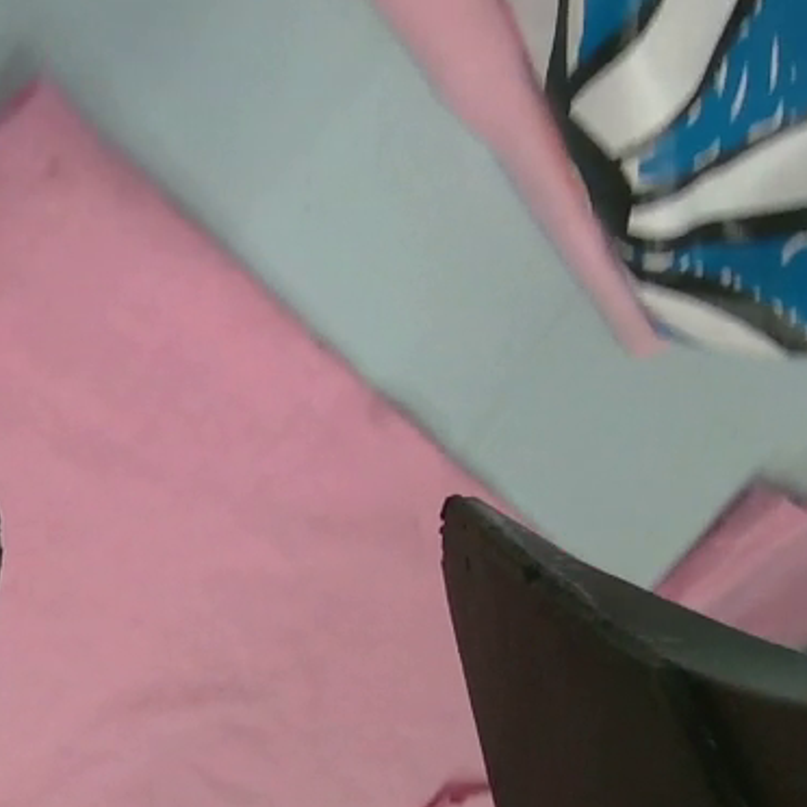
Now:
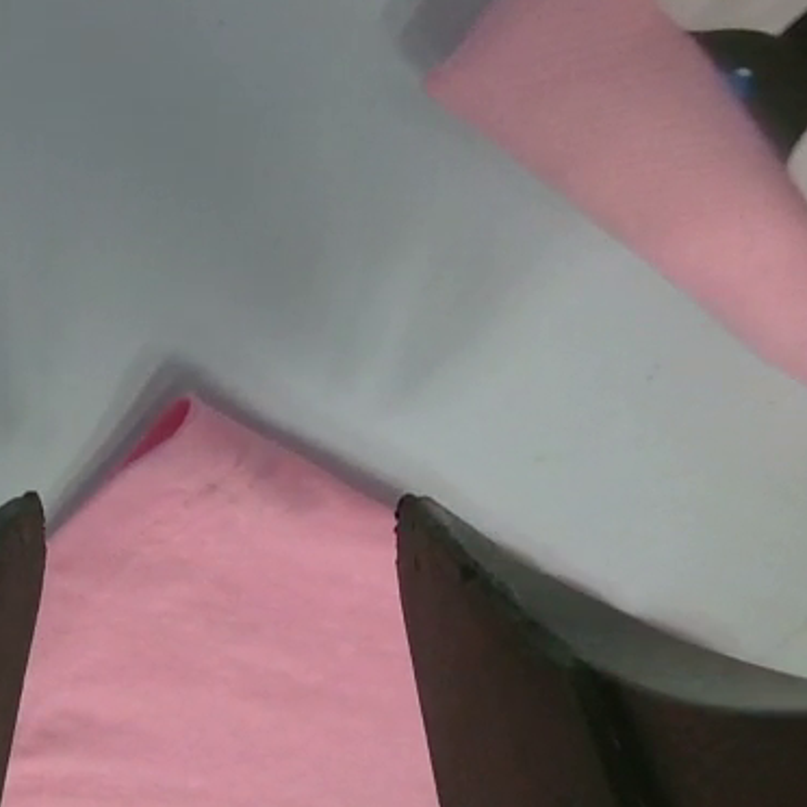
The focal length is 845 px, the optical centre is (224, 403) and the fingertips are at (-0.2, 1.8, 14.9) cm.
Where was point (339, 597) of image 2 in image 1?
[150, 335]
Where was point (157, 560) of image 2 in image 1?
out of view
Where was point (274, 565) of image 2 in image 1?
[96, 281]
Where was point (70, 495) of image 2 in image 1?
out of view
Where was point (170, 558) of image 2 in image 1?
[2, 266]
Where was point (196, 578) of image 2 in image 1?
[24, 293]
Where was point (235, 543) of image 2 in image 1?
[64, 248]
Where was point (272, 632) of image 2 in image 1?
[87, 371]
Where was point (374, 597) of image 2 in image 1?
[180, 340]
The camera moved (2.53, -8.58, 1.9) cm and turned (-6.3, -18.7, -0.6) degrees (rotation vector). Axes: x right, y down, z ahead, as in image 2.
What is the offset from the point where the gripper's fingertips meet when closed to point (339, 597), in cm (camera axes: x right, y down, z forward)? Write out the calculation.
Match in image 1: (150, 335)
Lens distortion: small
With the camera's turn undone = (150, 335) rotated by (6.3, 18.7, 0.6) degrees = (432, 237)
Shift in y = 237 - 597 = -360 px
Pixels from centre = 237 - 403 = -166 px
Depth = (focal length * move down - pixels from centre * move ahead) / shift = (845 * (-8.58) - (-166) * 1.9) / (-360) = (-7250.1 - (-315.4)) / (-360) = -6934.7 / (-360) = 19.3 cm
Right of the camera = (x - centre x) * depth / focal length = (339 - 224) * 19.3 / 845 = 2.6 cm
Down from the camera = (y - centre y) * depth / focal length = (597 - 403) * 19.3 / 845 = 4.4 cm
Offset = (right, down, depth) - fingertips = (2.6, 4.4, 19.3) - (-0.2, 1.8, 14.9) = (2.8, 2.6, 4.4) cm
Is that point where the fingertips would close? no
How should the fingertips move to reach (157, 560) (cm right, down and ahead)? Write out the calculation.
Match in image 1: out of view, so can't triangulate
Depth by eye ≈ 17.6 cm
Right of the camera = (x - centre x) * depth / focal length = (157 - 224) * 17.6 / 845 = -1.4 cm
Down from the camera = (y - centre y) * depth / focal length = (560 - 403) * 17.6 / 845 = 3.3 cm
Offset = (right, down, depth) - fingertips = (-1.4, 3.3, 17.6) - (-0.2, 1.8, 14.9) = (-1.2, 1.5, 2.7) cm
Is that point where the fingertips would close? no
